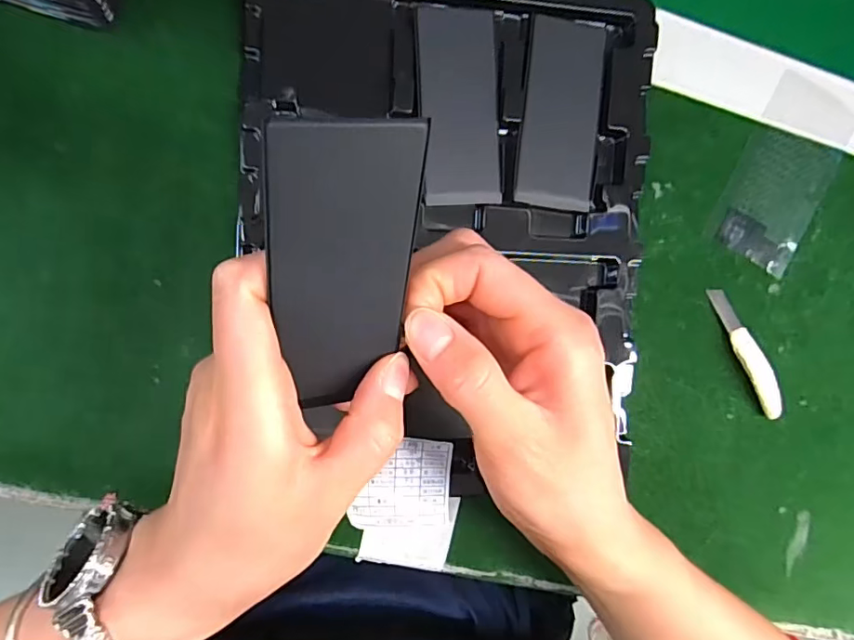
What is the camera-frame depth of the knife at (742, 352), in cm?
31.7
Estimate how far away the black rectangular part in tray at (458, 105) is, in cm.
28.0
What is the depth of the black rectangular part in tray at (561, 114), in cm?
28.6
